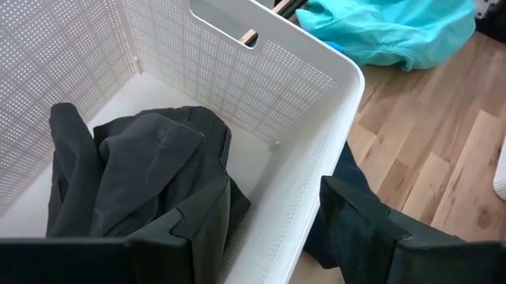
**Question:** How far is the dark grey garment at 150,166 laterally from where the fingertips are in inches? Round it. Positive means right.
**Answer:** -4

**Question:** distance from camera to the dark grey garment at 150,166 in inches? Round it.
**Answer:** 9

